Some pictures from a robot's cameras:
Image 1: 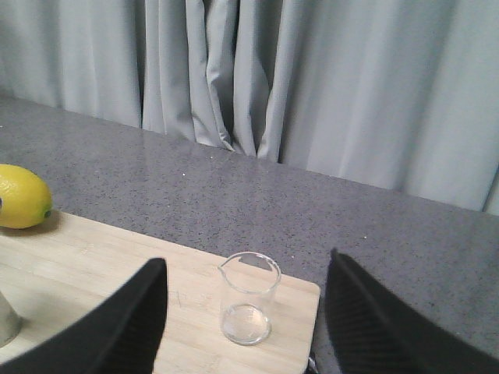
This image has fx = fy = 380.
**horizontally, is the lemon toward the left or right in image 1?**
left

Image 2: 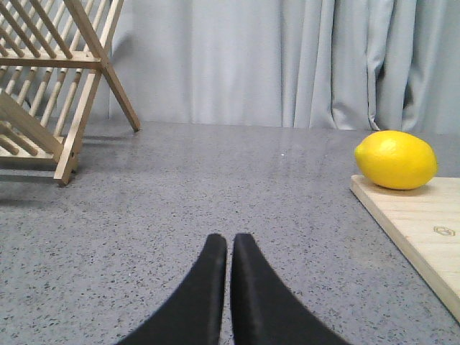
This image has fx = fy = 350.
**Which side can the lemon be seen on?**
right

